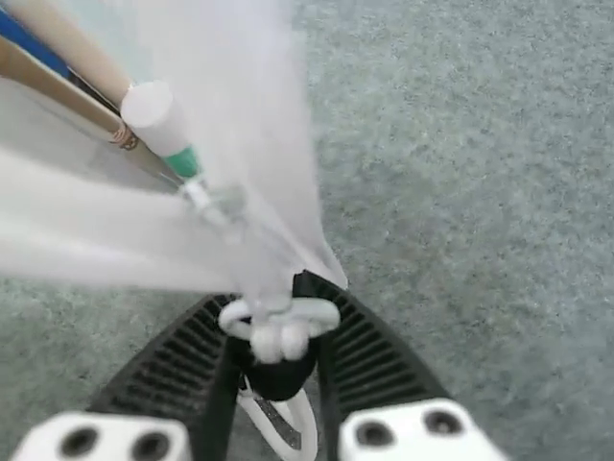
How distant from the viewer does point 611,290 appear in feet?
0.706

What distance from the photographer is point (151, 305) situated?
0.215 metres

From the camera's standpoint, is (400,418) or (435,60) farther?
(435,60)

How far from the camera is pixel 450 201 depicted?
235 mm

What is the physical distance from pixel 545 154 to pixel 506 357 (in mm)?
117

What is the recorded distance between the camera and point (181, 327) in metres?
0.104

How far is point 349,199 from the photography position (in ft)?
0.774

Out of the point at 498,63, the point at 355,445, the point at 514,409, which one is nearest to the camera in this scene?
the point at 355,445

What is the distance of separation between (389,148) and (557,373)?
13.9 centimetres

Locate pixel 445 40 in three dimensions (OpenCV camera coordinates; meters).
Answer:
(0.091, -0.116, 0.277)

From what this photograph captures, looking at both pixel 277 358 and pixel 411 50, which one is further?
pixel 411 50

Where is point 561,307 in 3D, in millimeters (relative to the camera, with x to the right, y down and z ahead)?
(126, 40, 212)

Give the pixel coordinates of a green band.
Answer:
(181, 162)

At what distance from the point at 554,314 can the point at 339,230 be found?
112mm

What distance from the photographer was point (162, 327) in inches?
8.29

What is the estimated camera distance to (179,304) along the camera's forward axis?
215mm

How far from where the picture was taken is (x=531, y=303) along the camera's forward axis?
0.213 meters

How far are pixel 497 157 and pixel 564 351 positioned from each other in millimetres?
106
